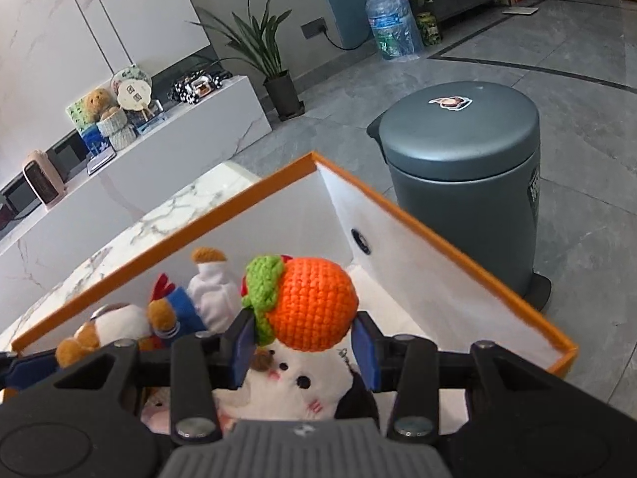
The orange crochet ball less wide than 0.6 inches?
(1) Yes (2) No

(2)

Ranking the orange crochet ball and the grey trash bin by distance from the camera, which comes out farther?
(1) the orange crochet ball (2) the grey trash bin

(2)

